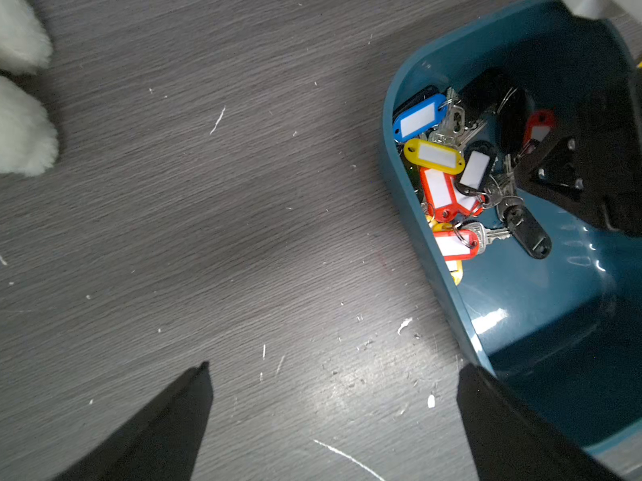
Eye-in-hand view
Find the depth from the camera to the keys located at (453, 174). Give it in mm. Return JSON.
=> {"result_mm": 208}
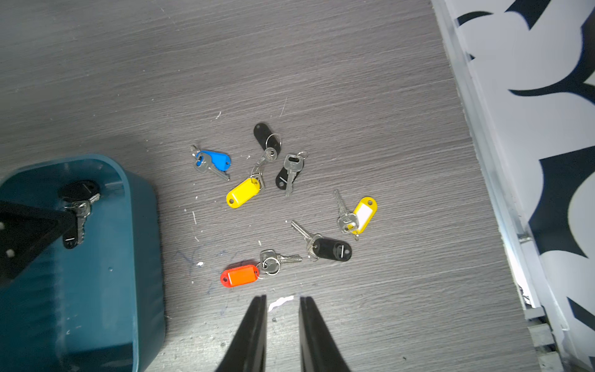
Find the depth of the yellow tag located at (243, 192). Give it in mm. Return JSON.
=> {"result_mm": 273}
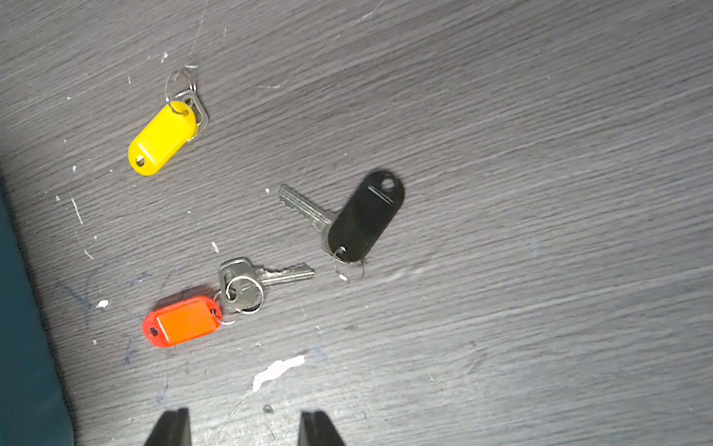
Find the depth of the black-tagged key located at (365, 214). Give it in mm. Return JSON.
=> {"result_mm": 224}
